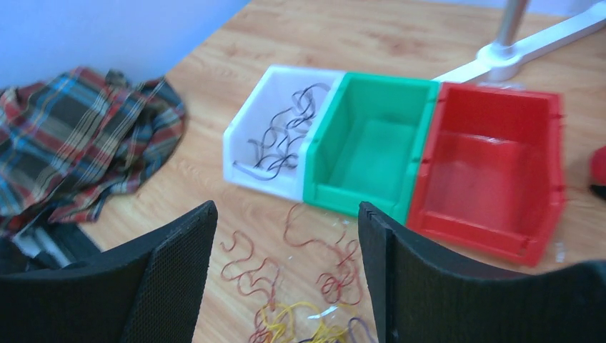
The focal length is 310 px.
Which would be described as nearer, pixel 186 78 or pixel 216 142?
pixel 216 142

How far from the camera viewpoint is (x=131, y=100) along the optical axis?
1.558ft

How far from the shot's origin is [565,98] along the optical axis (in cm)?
40.8

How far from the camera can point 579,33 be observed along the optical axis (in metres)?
0.45

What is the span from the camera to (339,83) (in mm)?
405

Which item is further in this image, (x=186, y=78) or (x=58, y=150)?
(x=186, y=78)

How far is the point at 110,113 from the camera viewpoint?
1.523ft

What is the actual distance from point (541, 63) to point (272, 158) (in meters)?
0.42

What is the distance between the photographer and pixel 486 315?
0.172 ft

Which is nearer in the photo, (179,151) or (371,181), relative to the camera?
(371,181)

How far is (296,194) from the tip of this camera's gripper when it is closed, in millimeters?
223

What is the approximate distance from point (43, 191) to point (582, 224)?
698 millimetres

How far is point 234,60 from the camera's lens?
633 mm

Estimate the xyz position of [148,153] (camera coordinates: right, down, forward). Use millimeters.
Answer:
(-245, -25, 492)

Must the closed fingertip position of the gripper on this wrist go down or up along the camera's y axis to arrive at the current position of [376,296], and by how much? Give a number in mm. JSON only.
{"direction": "down", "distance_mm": 28}

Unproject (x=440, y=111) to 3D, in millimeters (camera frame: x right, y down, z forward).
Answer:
(157, -66, 342)

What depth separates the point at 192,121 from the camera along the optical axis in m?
0.55

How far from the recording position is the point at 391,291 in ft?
0.31

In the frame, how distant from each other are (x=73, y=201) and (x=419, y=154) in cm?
50.7

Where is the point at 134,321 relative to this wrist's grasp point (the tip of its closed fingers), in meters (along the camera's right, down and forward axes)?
(-0.035, 0.018, -0.074)

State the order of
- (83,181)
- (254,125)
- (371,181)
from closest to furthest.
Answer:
1. (371,181)
2. (254,125)
3. (83,181)

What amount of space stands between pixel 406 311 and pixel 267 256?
0.31 meters

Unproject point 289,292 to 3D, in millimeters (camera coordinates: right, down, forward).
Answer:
(-12, 138, 345)

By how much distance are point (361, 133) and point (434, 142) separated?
138mm

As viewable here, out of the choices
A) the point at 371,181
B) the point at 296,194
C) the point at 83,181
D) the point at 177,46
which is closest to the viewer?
the point at 296,194

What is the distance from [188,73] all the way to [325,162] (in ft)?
1.38

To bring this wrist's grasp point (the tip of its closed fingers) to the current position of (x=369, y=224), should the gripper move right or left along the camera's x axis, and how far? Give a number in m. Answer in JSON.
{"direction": "right", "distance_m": 0.034}
